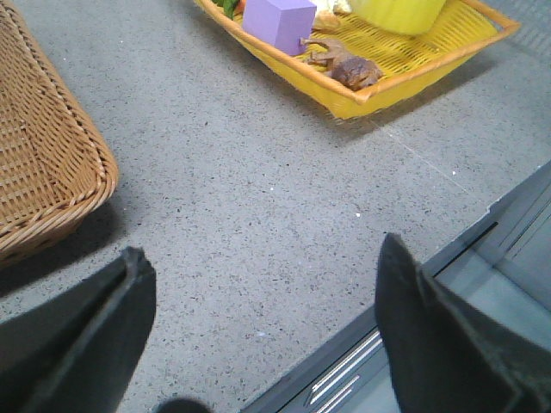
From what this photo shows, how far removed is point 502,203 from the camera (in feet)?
1.35

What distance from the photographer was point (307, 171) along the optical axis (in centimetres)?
40.2

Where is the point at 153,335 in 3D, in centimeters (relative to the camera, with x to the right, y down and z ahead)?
(-8.2, 9.9, 28.5)

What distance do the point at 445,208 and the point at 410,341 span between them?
0.31 metres

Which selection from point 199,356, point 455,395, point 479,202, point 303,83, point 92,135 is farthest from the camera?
point 303,83

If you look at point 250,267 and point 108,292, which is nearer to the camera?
point 108,292

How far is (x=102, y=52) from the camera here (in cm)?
51.2

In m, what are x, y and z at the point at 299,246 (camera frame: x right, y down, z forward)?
(0.019, 0.048, 0.344)

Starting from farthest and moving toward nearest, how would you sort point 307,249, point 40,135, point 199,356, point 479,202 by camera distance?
point 479,202 → point 40,135 → point 307,249 → point 199,356

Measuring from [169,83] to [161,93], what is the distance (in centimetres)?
2.0

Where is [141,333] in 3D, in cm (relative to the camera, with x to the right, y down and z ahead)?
(-3.3, 3.6, 10.4)

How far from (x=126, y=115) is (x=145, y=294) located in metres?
0.37

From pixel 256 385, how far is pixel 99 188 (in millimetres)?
165

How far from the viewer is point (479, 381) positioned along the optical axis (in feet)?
0.23

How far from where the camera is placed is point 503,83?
53.5 cm

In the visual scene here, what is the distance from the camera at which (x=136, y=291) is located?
0.318ft

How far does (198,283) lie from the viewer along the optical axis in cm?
31.4

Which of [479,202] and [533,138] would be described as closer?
[479,202]

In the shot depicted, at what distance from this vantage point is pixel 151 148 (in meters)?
0.41

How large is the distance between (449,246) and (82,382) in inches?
13.30

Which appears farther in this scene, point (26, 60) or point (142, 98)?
point (142, 98)

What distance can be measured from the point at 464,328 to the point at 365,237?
282mm

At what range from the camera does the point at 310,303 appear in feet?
1.02
